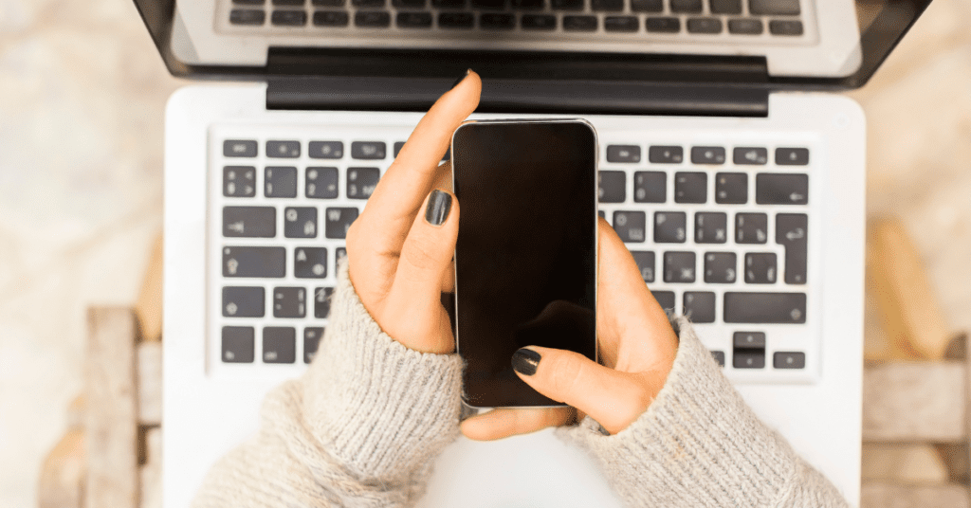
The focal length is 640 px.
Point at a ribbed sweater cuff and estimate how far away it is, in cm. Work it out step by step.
Location: (378, 394)
Edge pixels: (338, 272), (417, 470)
Apparent span = √((417 − 338)² + (470 − 272)²) = 213 px
Real span ≈ 9.0 cm
Distance from the camera = focal length × real span / apparent span = 640 × 9.0 / 213 = 27.0 cm
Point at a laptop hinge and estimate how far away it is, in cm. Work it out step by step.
Location: (519, 83)
Edge pixels: (270, 76), (767, 87)
Apparent span = √((767 − 270)² + (87 − 76)²) = 497 px
Real span ≈ 23.7 cm
Distance from the camera = focal length × real span / apparent span = 640 × 23.7 / 497 = 30.5 cm
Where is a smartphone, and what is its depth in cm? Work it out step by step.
Location: (523, 249)
Edge pixels: (512, 405), (533, 121)
Apparent span = √((533 − 512)² + (405 − 121)²) = 285 px
Real span ≈ 11.9 cm
Distance from the camera = focal length × real span / apparent span = 640 × 11.9 / 285 = 26.7 cm
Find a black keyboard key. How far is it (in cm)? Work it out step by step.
Location: (765, 308)
Edge pixels: (724, 307), (805, 308)
Apparent span = √((805 − 724)² + (308 − 307)²) = 81 px
Real span ≈ 3.8 cm
Distance from the camera = focal length × real span / apparent span = 640 × 3.8 / 81 = 30.0 cm
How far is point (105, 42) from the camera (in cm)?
40.8
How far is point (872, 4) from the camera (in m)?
0.292
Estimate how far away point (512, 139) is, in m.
0.263
